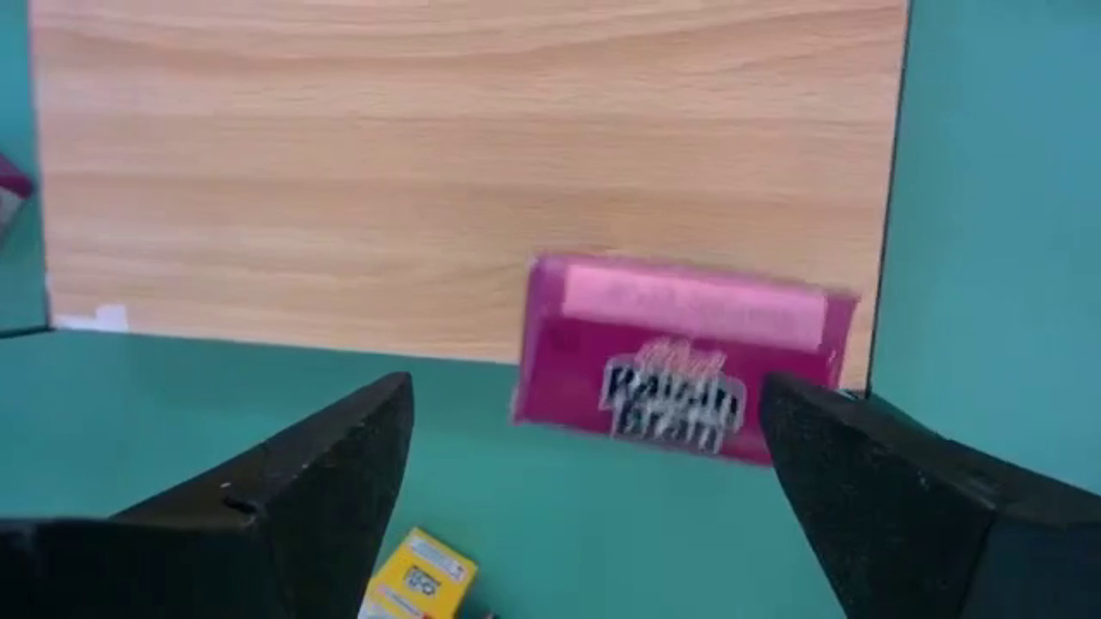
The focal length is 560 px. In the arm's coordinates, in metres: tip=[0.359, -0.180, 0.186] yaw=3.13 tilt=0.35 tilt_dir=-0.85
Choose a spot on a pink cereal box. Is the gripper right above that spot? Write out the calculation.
Pink cereal box: at (685, 358)
Where the gripper would land: (611, 384)
Gap right in the image ~ 0.016 m
Gap up in the image ~ 0.007 m
Image right, in the arm's axes = (cos(yaw), sin(yaw)) = (cos(3.13), sin(3.13)) = (-1.000, 0.012)
Image up, in the arm's axes = (-sin(yaw), cos(yaw)) = (-0.012, -1.000)
Move = gap right * image right + gap up * image up = 0.016 * (-1.000, 0.012) + 0.007 * (-0.012, -1.000) = (-0.016, -0.007) m
Goal = tip + move = (0.359, -0.180) + (-0.016, -0.007) = (0.343, -0.187) m
Length of the move = sqrt((-0.016)**2 + (-0.007)**2) = 0.017 m
Lined up (within 0.02 m)? 0.017 < 0.02, so yes
